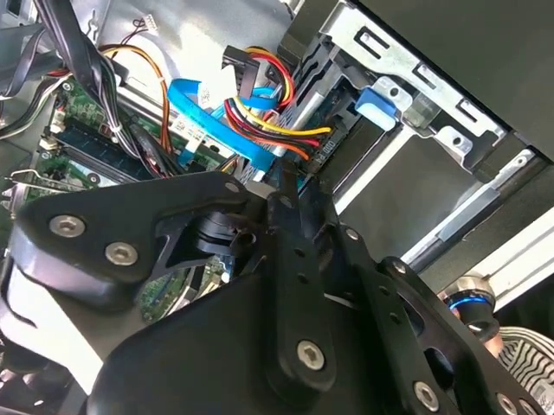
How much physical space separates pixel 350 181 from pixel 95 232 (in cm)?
11.8

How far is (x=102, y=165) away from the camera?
0.925 ft

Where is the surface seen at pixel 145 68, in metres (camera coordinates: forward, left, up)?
(0.275, 0.104, 0.111)

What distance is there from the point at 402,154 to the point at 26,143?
1.072ft

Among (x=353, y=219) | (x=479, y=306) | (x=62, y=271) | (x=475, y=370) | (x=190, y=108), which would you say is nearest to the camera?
(x=62, y=271)

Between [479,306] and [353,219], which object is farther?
[479,306]

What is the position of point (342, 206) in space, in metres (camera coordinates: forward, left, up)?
(0.167, -0.033, 0.000)

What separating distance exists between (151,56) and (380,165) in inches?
8.43

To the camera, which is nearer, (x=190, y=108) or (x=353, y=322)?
(x=353, y=322)

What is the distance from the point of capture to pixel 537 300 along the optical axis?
0.648 meters

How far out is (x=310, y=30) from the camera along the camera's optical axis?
11.3cm

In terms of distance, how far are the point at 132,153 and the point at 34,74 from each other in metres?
0.077

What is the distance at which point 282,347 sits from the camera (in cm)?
6.2

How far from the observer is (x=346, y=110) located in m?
0.144

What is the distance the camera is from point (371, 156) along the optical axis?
0.155 meters

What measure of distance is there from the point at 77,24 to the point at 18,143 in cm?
21.2

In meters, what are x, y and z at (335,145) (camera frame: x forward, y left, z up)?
(0.148, -0.026, 0.026)

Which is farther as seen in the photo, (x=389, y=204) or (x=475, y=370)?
(x=389, y=204)

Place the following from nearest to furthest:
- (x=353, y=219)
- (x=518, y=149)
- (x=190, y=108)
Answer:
(x=518, y=149) → (x=190, y=108) → (x=353, y=219)

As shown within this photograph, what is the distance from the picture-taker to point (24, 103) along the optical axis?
0.944 ft

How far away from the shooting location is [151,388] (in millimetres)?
53

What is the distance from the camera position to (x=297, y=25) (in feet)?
0.368

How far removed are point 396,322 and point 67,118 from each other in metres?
0.308
